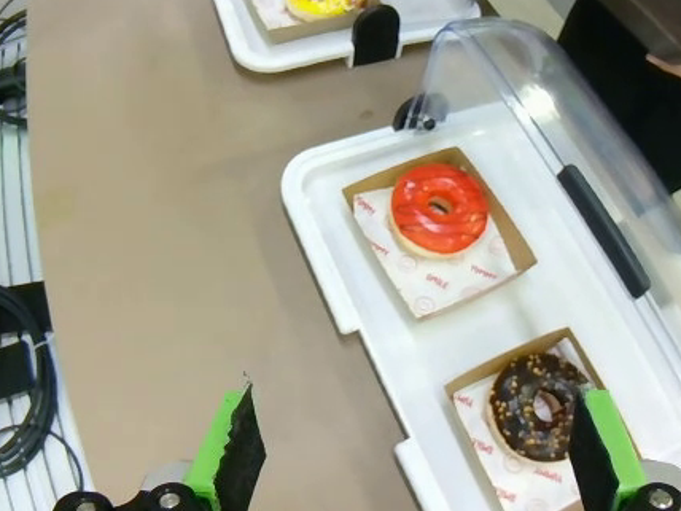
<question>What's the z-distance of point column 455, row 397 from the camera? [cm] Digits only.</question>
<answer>44.1</answer>
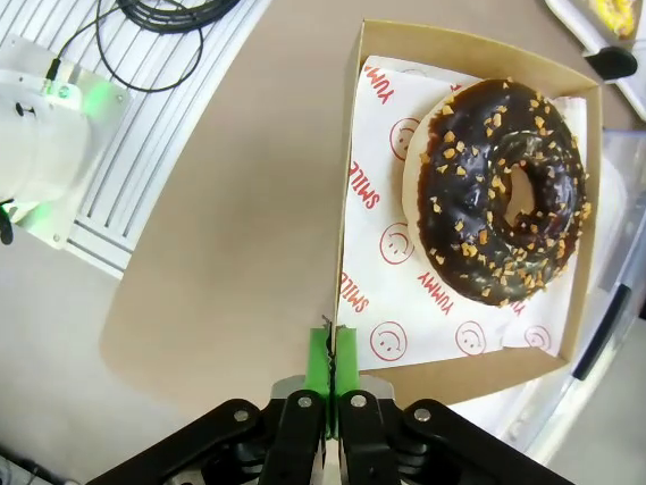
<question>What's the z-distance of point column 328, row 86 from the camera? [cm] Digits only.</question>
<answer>40.1</answer>
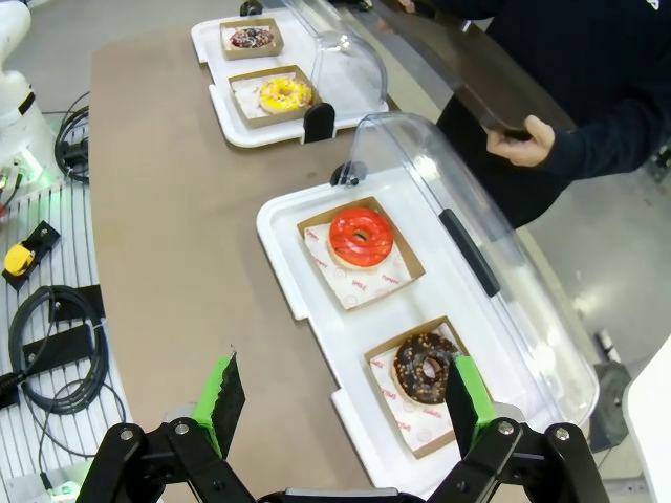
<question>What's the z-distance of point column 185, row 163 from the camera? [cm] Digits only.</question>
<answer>57.3</answer>
